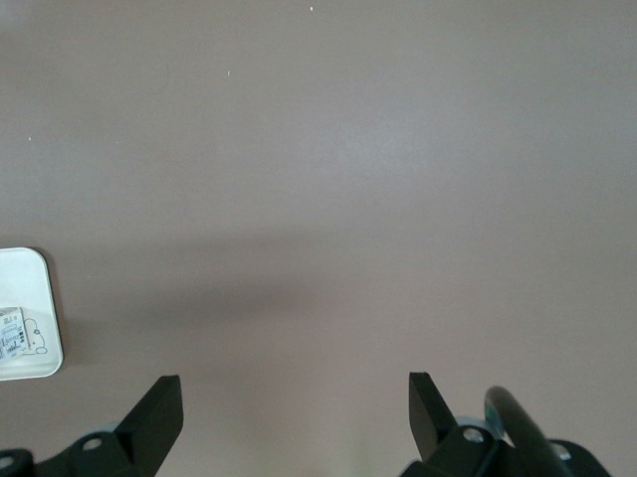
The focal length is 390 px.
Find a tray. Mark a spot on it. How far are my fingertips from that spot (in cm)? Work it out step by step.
Where the fingertips would meet: pixel (295, 380), depth ≈ 16.4 cm
Tray: pixel (41, 309), depth ≈ 62.4 cm
Ahead = object depth − fingertip depth = 62.4 − 16.4 = 46.0 cm
Right of the fingertips ≈ -44.7 cm
Down from the fingertips ≈ 5.4 cm
Distance = √(ahead² + right² + down²) = √(46.0² + (-44.7)² + 5.4²) = 64.4 cm
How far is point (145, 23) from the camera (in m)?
0.57
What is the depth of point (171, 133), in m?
0.59
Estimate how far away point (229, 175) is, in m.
0.60
